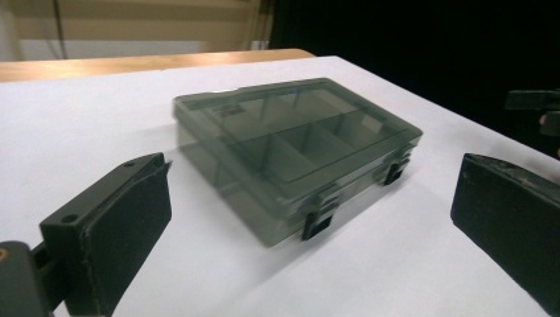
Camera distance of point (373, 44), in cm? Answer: 105.6
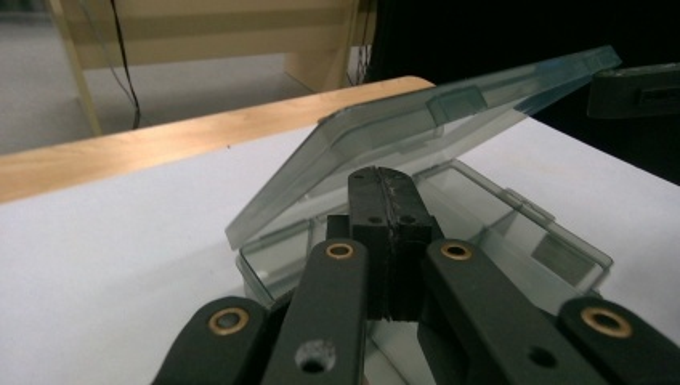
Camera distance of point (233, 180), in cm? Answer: 29.4
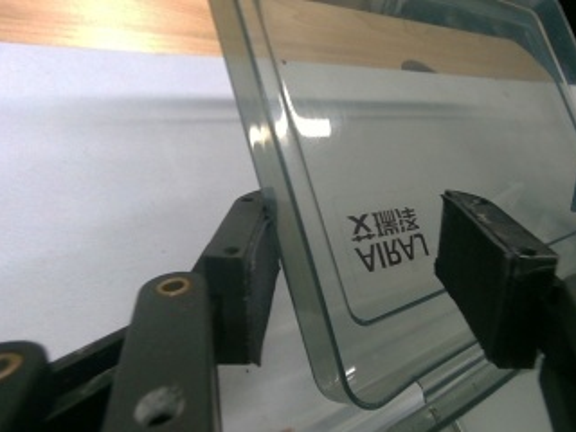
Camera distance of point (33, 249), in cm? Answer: 10.4
